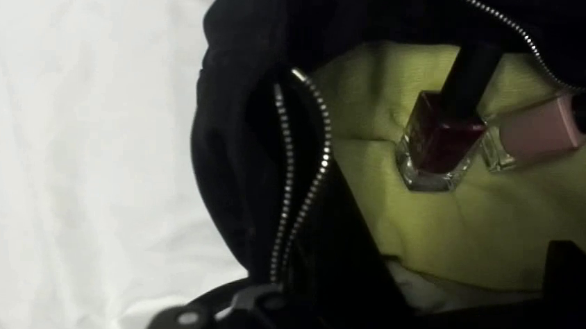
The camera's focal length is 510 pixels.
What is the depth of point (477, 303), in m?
0.256
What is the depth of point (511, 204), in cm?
25.9
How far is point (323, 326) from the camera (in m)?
0.104
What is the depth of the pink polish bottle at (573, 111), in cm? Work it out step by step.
True span ≈ 2.3 cm
Edge pixels: (567, 94), (584, 143)
Span in pixels = √((584 - 567)² + (143 - 94)²) = 52 px
Depth = focal length × true span / span in pixels = 510 × 2.3 / 52 = 22.6 cm
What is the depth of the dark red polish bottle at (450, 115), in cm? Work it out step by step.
True span ≈ 7.8 cm
Edge pixels: (419, 191), (480, 44)
Span in pixels = √((480 - 419)² + (191 - 44)²) = 159 px
Depth = focal length × true span / span in pixels = 510 × 7.8 / 159 = 25.0 cm
